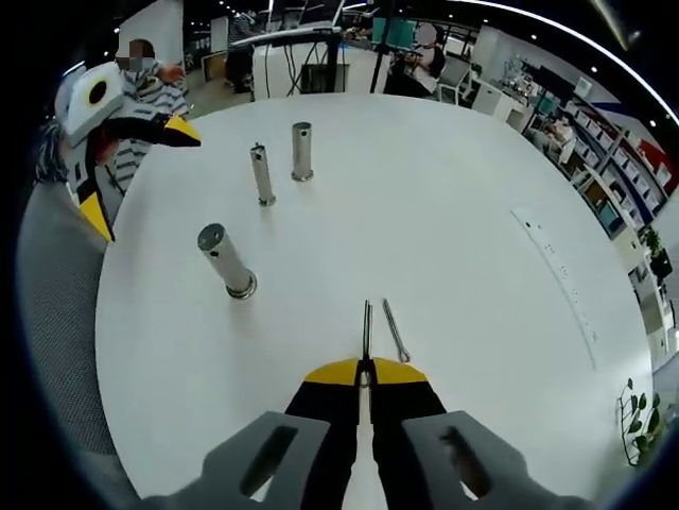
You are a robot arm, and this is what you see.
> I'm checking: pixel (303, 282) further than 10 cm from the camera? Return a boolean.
True
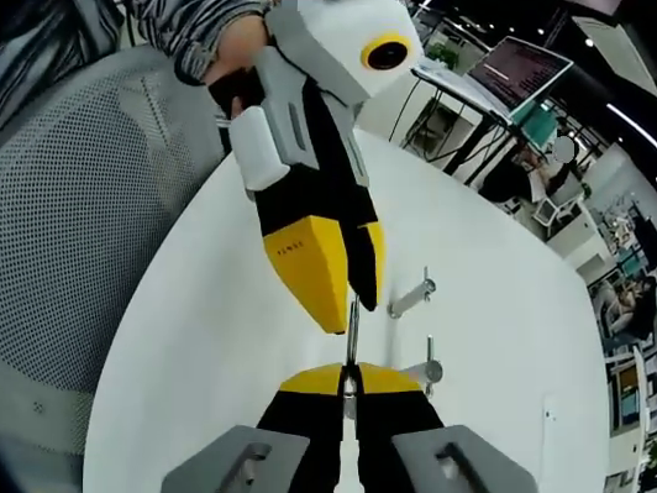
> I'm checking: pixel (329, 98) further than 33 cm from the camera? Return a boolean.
False
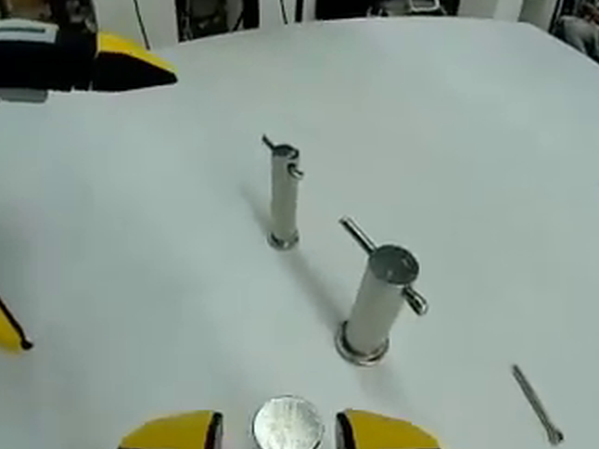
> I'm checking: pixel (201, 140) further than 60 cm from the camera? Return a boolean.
False
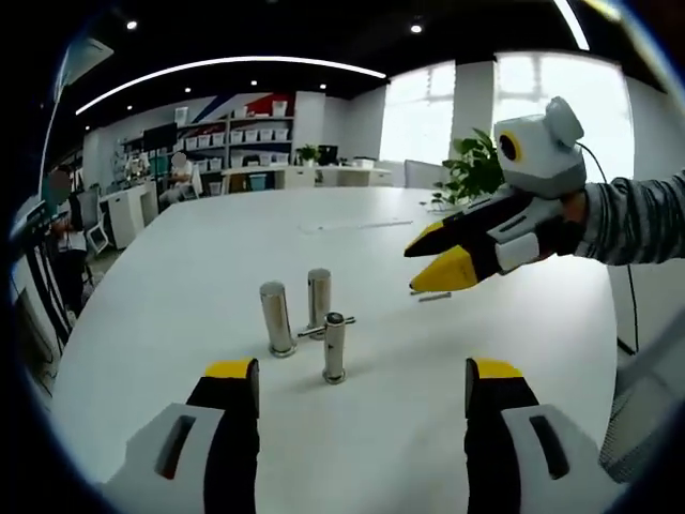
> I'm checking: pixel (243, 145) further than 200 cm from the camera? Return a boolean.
True
